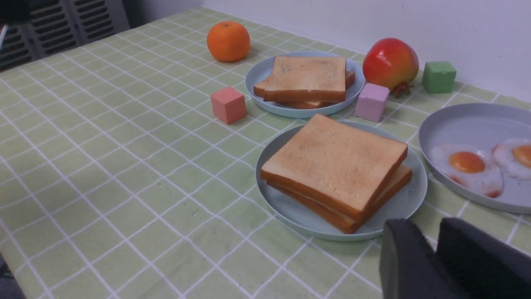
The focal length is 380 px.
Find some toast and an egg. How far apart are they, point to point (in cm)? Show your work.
Toast: pixel (336, 162), depth ≈ 39.1 cm
Egg: pixel (465, 163), depth ≈ 42.7 cm
Difference across the image ≈ 15.1 cm
Depth difference = 42.7 - 39.1 = 3.6 cm
Distance = sqrt(difference across the image^2 + depth difference^2) = sqrt(15.1^2 + 3.6^2) = 15.5 cm
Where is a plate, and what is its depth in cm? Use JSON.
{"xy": [293, 214], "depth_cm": 39.6}
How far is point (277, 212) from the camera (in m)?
0.373
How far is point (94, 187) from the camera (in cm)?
44.7
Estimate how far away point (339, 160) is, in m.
0.393
